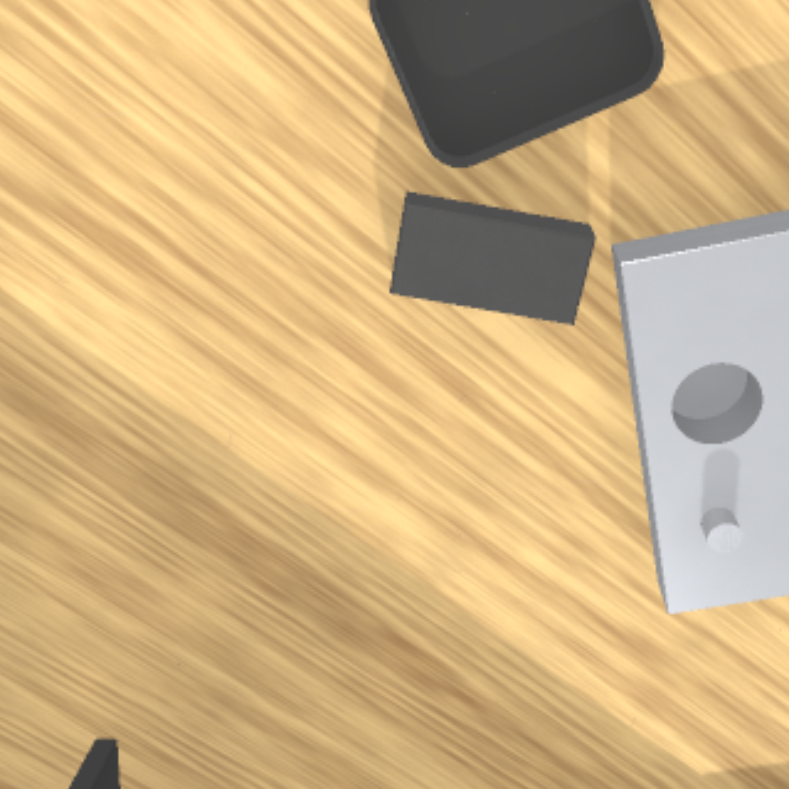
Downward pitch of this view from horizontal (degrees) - 65 degrees
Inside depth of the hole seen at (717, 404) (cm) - 2.3 cm
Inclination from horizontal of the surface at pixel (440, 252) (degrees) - 0 degrees
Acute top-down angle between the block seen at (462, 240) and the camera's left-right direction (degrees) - 9 degrees
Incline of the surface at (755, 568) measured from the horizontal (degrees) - 0 degrees
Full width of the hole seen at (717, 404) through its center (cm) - 3.5 cm
